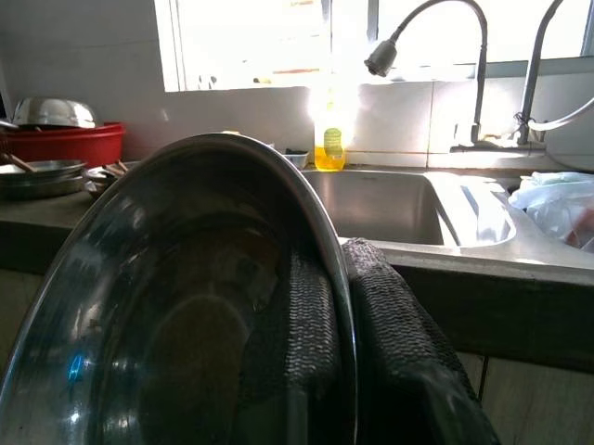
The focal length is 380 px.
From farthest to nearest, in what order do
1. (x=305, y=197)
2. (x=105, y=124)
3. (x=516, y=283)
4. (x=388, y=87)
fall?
(x=105, y=124) > (x=388, y=87) > (x=516, y=283) > (x=305, y=197)

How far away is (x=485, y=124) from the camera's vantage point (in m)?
0.784

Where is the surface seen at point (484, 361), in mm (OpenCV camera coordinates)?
(178, 136, 357)

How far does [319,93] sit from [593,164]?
1.870ft

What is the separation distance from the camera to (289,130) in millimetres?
925

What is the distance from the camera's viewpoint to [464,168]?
812 mm

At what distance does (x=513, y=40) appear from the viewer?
0.794 metres

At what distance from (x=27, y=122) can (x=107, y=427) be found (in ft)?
3.091

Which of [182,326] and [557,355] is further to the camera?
[557,355]

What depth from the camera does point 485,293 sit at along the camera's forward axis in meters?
0.324

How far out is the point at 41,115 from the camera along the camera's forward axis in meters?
0.874

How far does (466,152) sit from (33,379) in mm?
727

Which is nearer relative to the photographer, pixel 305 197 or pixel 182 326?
pixel 305 197

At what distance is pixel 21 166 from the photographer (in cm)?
71.9

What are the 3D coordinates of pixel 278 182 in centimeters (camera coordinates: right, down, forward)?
(-0.5, -1.0, 10.4)

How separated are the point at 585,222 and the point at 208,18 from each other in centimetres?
96.5

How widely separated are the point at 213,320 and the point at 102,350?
0.189 feet

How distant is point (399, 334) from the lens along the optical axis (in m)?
0.062

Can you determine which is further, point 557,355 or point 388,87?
point 388,87

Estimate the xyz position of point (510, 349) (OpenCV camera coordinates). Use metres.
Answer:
(0.190, 0.117, 0.334)

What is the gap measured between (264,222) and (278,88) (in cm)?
82.7

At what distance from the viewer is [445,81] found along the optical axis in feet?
2.581

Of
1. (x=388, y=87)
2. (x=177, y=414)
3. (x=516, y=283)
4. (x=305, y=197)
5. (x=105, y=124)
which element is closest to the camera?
(x=305, y=197)
